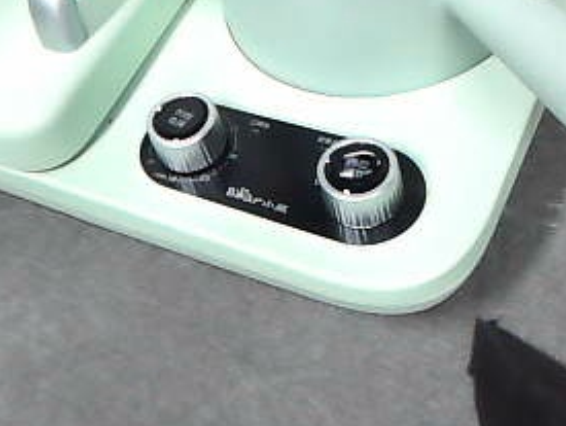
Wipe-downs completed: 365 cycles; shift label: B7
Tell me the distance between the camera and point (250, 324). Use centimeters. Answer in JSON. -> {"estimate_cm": 43.7}
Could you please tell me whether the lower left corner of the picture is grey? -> Yes, it is grey.
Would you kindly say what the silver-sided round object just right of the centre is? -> A control knob
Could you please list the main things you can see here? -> Mint-green appliance, two knobs, black panel, grey surface, black object
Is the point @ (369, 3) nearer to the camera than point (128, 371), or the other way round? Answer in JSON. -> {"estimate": "point @ (369, 3)"}
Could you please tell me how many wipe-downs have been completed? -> 365 cycles
